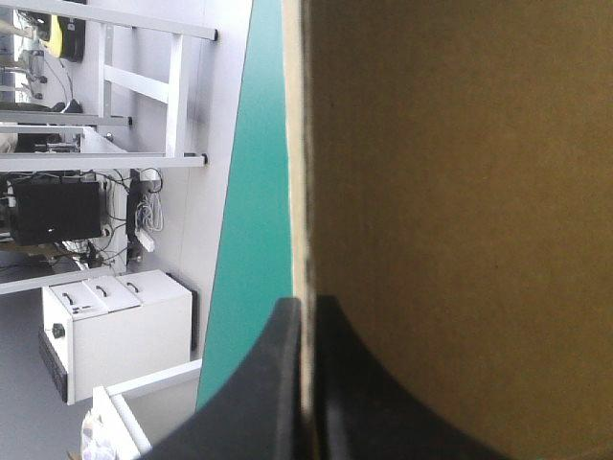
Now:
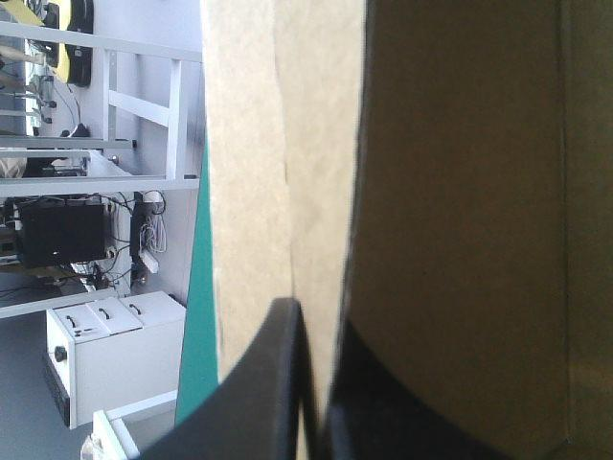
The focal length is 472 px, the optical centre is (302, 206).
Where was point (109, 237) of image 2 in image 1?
[105, 215]
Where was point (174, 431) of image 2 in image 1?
on the gripper
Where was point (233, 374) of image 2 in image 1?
on the gripper
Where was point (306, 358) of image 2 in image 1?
on the gripper
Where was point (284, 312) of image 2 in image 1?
on the gripper
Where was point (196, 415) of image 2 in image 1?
on the gripper
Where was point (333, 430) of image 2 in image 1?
on the gripper
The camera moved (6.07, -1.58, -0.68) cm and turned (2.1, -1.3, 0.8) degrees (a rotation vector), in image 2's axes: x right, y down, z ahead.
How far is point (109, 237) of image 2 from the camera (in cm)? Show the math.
Same point in image 1: (105, 215)
Lens distortion: small
Corrected for the turn = (105, 215) rotated by (-2.1, 1.3, -0.8) degrees = (117, 235)
Disparity in x = 117 − 109 = 8 px, too small to triangulate
Estimated depth ≈ 342.4 cm
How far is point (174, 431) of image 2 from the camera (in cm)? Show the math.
Same point in image 1: it moves with the camera, so can't triangulate
Estimated depth ≈ 6.6 cm
